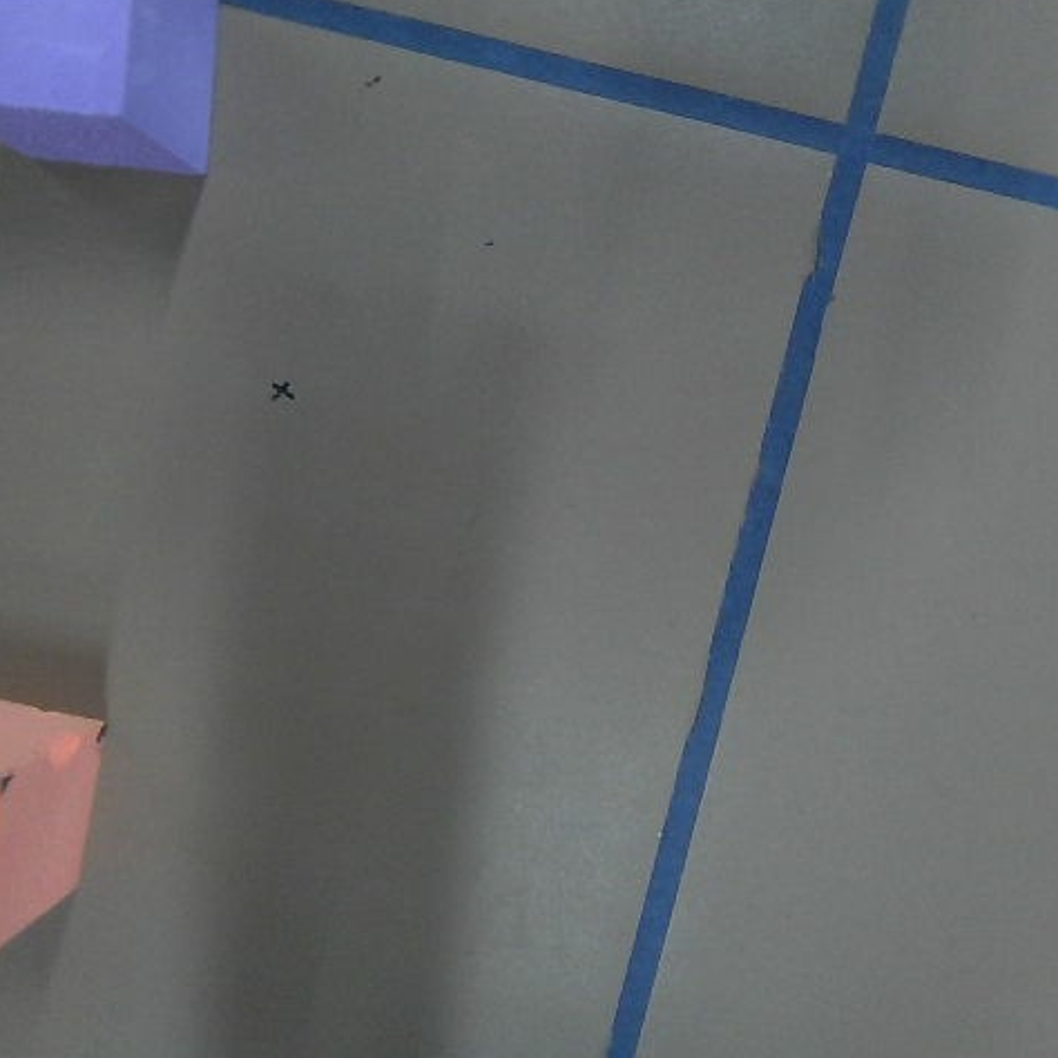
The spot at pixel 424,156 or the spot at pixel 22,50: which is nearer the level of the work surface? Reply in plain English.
It's the spot at pixel 424,156.

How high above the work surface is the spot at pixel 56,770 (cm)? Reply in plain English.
It's 2.9cm up.

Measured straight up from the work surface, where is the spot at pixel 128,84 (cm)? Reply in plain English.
Its height is 5.7cm.

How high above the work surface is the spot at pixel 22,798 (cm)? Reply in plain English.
It's 4.7cm up.

